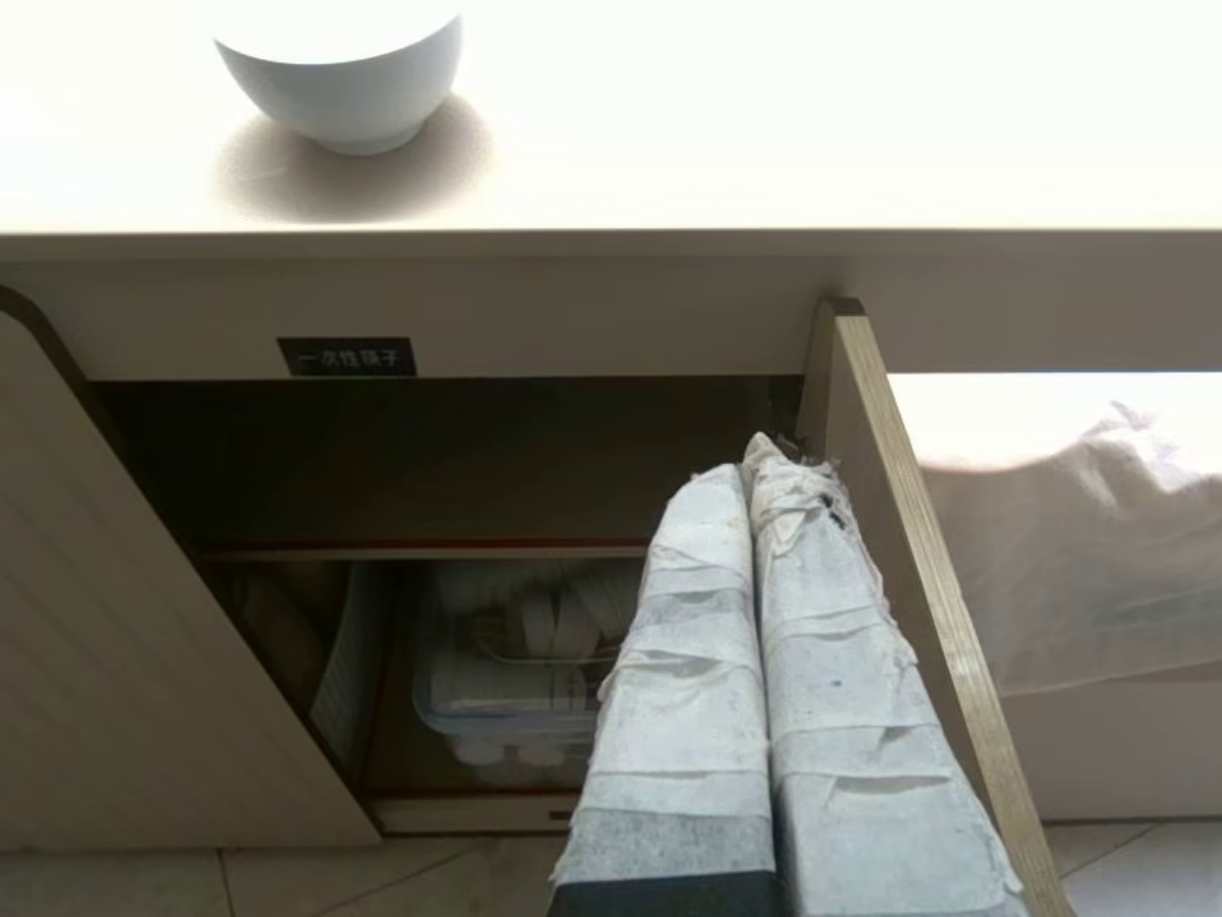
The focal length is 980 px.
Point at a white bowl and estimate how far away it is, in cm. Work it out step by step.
Position in the image: (377, 58)
Opposite edges: (231, 73), (455, 73)
Span in pixels = 455 - 231 = 224 px
True span ≈ 9.3 cm
Depth = focal length × true span / span in pixels = 980 × 9.3 / 224 = 40.7 cm
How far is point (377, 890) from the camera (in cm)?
117.6
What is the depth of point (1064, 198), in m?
0.449
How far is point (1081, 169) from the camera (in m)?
0.465
